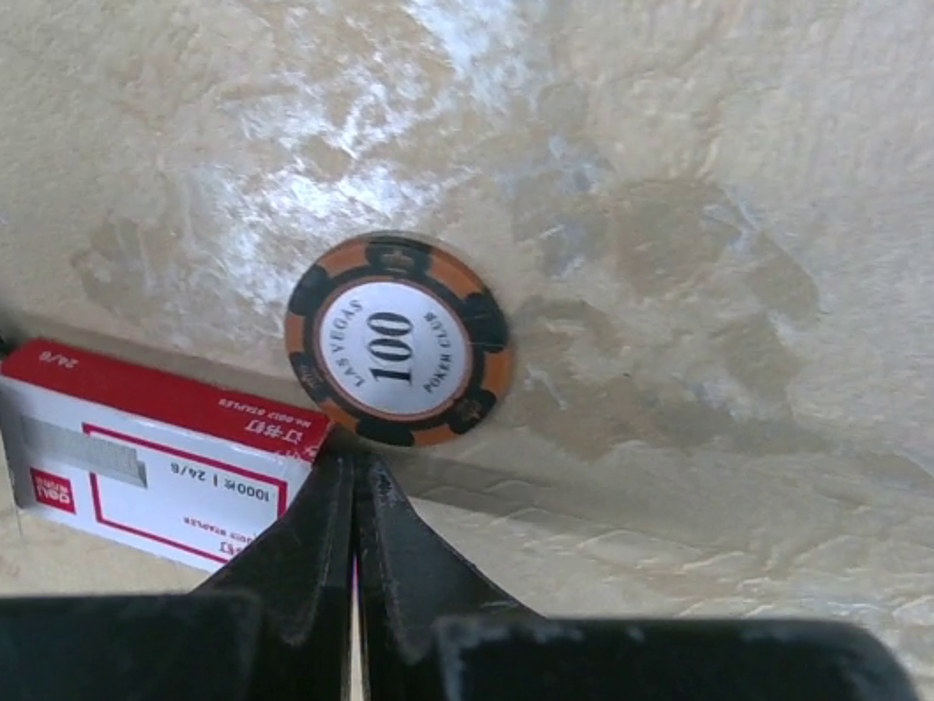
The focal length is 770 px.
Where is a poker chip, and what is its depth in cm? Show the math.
Location: (396, 325)
Edges: (318, 260), (479, 421)
Size in pixels = sqrt((479 - 318)^2 + (421 - 260)^2) = 228 px
Actual size ≈ 3.9 cm
Depth = focal length * actual size / size in pixels = 770 * 3.9 / 228 = 13.2 cm
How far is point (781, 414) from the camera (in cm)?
12.0
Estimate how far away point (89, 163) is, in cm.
13.5
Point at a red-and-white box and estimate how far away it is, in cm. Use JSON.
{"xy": [158, 458], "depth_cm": 14.8}
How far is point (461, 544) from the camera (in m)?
0.154
